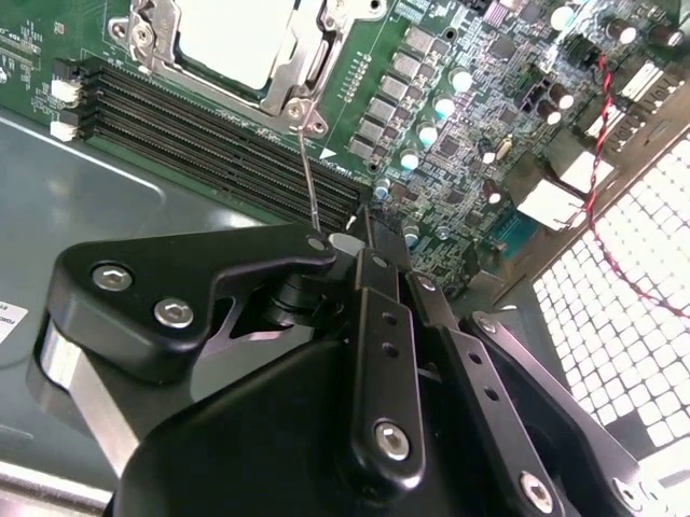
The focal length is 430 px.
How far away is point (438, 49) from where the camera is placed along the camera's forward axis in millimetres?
173

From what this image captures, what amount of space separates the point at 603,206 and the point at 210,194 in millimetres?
185

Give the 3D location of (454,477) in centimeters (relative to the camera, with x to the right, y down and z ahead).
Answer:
(1.9, 3.8, 7.2)

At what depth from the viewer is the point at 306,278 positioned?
0.110 meters

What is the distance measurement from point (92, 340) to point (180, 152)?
16.2 cm

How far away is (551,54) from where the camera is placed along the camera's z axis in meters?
0.171

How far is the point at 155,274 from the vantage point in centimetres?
7.9

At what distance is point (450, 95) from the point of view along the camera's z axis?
183 mm

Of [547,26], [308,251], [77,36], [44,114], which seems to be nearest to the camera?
[308,251]

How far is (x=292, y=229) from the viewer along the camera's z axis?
117 mm

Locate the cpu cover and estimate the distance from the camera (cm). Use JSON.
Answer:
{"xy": [290, 81], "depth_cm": 18.1}

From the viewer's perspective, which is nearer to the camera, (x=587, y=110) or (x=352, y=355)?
(x=352, y=355)

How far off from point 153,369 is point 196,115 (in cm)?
16.0

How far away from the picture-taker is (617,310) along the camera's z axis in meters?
0.147

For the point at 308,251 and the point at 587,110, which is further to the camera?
the point at 587,110

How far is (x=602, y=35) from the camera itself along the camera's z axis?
16.5 centimetres

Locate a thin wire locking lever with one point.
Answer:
[308,178]

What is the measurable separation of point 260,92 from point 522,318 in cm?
15.4

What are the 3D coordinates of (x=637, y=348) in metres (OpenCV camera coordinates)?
(0.093, 0.030, 0.134)
